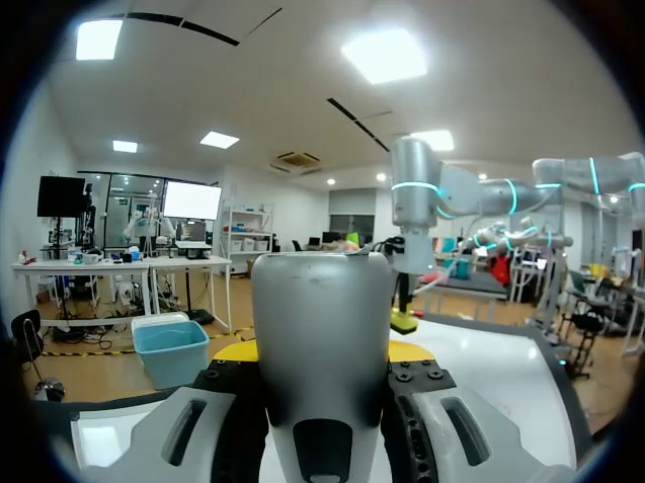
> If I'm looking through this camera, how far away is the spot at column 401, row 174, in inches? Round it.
15 in, roughly.
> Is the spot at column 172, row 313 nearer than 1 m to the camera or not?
no
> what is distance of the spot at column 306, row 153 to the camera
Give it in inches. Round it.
Approximately 153 in.
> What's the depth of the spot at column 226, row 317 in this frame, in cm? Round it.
About 226 cm from the camera.
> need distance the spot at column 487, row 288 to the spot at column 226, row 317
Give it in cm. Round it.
It's about 264 cm.
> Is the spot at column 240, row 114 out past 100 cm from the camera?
yes
